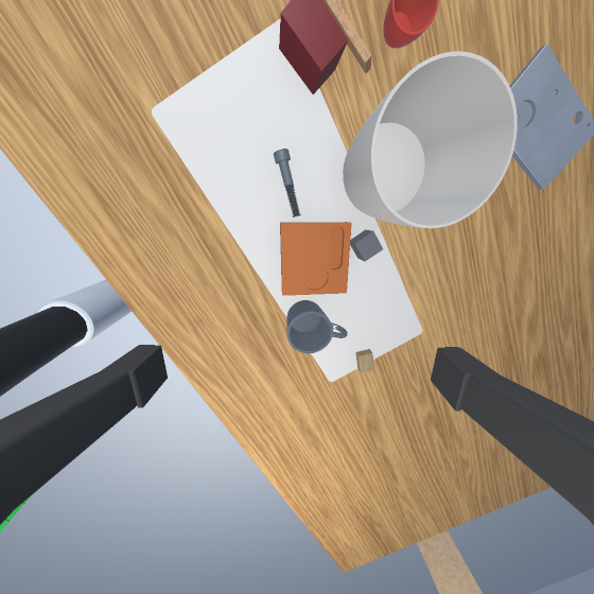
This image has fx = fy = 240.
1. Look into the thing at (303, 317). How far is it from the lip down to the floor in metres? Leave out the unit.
0.06
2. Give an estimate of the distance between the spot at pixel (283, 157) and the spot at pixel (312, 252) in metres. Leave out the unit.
0.15
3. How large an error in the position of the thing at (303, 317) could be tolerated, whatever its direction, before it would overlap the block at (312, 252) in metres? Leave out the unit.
0.02
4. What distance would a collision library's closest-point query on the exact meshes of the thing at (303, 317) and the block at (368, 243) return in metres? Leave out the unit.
0.12
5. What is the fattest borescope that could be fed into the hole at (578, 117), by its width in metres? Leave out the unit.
0.02
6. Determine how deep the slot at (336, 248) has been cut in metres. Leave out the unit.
0.01
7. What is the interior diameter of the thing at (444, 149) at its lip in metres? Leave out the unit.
0.16
